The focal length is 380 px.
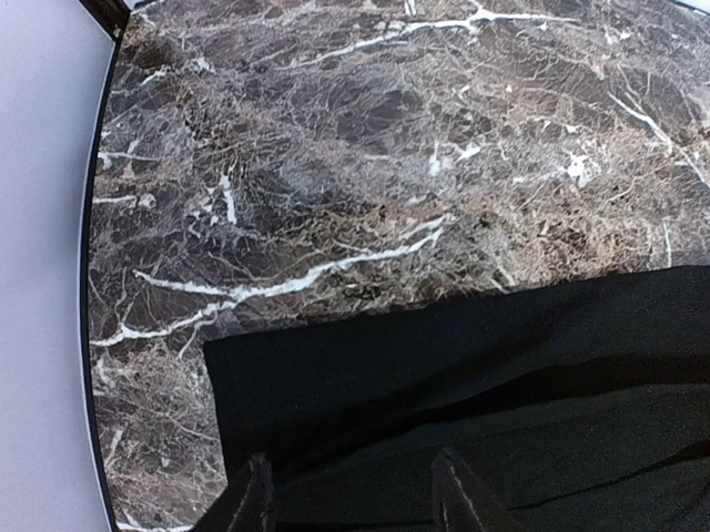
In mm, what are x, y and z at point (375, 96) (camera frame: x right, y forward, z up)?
(23, 268, 129)

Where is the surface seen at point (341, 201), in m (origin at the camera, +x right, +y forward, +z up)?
(-0.003, 0.258, 0.045)

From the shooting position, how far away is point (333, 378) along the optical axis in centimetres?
24.0

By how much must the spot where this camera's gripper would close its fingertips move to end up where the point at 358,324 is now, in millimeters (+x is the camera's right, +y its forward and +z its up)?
(6, 151, 17)

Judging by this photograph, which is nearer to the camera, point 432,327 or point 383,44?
point 432,327

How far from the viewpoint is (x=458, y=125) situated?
260 millimetres

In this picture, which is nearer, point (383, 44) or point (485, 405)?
point (485, 405)

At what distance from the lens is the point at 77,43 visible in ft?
0.920

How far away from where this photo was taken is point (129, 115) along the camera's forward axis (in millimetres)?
282

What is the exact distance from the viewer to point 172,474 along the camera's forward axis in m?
0.237

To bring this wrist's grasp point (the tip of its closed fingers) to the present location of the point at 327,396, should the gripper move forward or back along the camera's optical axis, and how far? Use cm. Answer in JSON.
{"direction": "forward", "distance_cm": 14.6}

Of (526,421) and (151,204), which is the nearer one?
(526,421)

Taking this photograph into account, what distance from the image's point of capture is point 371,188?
25.8cm

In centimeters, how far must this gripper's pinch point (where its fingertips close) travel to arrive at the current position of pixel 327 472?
16.1

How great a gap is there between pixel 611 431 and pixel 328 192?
0.277m

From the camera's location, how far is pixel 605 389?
0.223 meters

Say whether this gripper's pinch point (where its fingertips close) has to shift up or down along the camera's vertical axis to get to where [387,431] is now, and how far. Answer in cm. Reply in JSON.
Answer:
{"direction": "down", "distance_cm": 5.3}

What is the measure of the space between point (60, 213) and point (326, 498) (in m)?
0.316

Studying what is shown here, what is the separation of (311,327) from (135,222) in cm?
16.2

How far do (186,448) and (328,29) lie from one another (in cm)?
35.2

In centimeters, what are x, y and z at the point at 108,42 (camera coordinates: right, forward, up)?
(-26.7, 31.9, 25.3)

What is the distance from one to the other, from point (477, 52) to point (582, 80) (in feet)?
0.327

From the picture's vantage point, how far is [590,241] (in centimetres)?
24.2

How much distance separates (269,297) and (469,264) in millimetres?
136

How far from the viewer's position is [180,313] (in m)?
0.254
